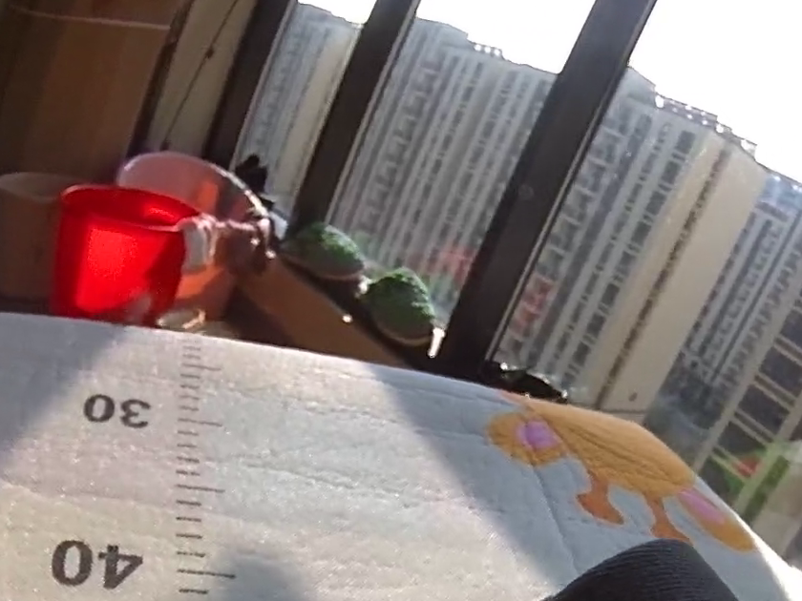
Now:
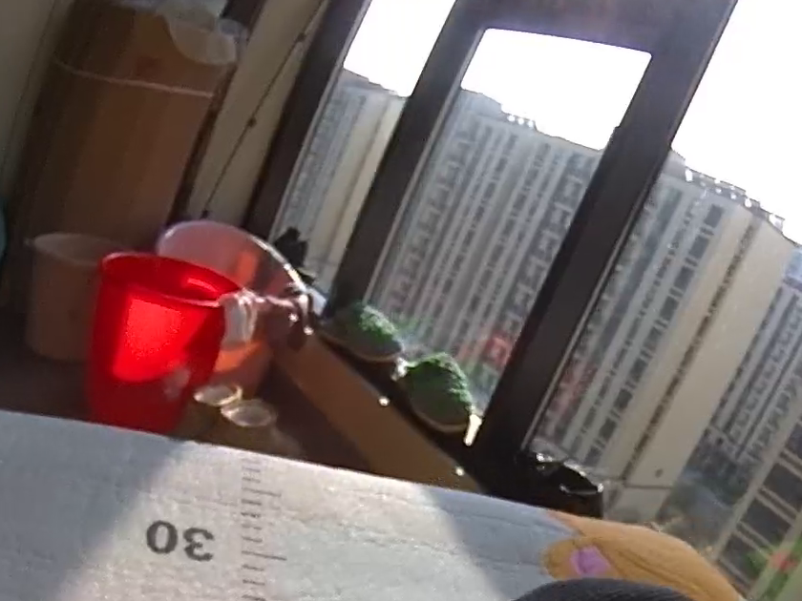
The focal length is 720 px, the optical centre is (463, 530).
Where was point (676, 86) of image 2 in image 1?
[634, 2]
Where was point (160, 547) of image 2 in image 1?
[97, 417]
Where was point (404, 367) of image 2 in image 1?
[366, 284]
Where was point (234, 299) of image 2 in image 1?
[193, 223]
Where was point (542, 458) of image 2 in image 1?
[506, 367]
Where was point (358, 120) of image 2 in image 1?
[322, 54]
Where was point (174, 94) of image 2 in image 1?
[130, 29]
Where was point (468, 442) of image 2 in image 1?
[432, 354]
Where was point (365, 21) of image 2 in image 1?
out of view
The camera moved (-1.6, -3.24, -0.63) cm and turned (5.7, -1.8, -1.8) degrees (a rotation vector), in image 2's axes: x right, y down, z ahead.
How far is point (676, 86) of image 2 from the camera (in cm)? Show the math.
Same point in image 1: (634, 2)
Lens distortion: too large to triangulate
Estimated depth ≈ 105.5 cm
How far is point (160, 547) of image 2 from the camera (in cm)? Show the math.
Same point in image 1: (97, 417)
Lens distortion: too large to triangulate
Estimated depth ≈ 28.8 cm
